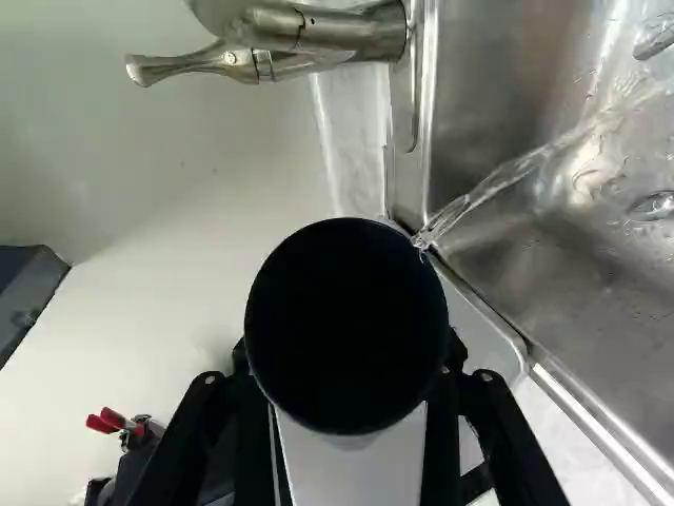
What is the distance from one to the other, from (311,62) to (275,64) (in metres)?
0.035

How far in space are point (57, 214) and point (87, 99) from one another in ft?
0.540

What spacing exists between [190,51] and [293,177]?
19.8 cm

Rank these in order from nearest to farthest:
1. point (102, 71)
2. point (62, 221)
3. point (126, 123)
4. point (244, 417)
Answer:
point (244, 417)
point (102, 71)
point (126, 123)
point (62, 221)

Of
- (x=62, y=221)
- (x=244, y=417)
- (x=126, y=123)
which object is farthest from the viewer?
(x=62, y=221)

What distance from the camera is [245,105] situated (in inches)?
13.64

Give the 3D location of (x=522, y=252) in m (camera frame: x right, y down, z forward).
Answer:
(0.249, -0.015, 0.353)

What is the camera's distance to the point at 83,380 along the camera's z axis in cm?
50.2

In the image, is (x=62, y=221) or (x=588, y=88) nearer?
(x=588, y=88)

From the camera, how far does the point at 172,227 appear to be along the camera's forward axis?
40.1cm

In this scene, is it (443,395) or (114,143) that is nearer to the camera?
(443,395)

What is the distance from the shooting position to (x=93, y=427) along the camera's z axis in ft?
1.429

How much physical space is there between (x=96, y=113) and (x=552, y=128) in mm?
576

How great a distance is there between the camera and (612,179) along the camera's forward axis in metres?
0.310

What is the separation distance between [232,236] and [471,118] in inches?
15.91

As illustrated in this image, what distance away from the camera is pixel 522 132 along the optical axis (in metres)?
0.330

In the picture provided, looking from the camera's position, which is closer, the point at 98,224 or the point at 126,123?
the point at 126,123

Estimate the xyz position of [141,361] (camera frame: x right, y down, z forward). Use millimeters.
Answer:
(-437, 209, 530)

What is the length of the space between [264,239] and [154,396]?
0.503 meters

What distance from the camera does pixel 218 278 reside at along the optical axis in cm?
48.5

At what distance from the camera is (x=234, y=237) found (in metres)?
0.450

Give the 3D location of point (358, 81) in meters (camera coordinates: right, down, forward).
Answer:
(0.017, -0.256, 0.353)

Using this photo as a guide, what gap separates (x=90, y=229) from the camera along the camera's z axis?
359 millimetres
